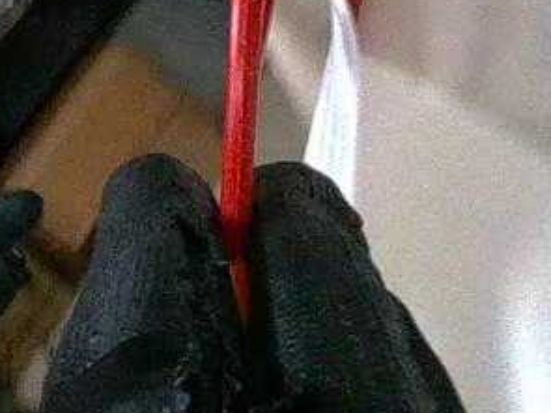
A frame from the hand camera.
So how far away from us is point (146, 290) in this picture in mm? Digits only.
65

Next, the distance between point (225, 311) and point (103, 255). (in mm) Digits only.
13

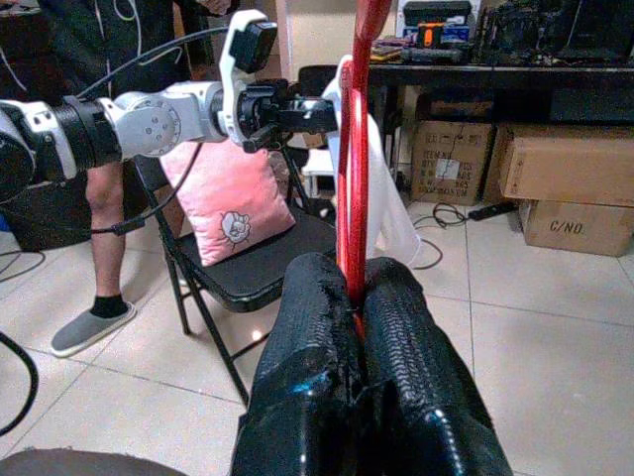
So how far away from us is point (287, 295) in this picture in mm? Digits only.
79

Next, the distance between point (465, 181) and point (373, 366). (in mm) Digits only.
1667

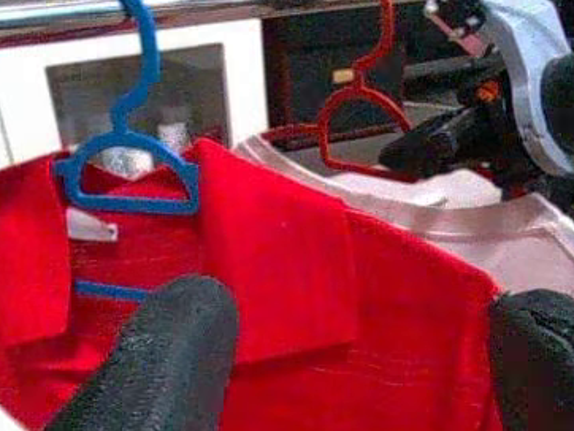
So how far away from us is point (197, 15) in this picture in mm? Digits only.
313

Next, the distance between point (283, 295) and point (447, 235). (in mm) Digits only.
122

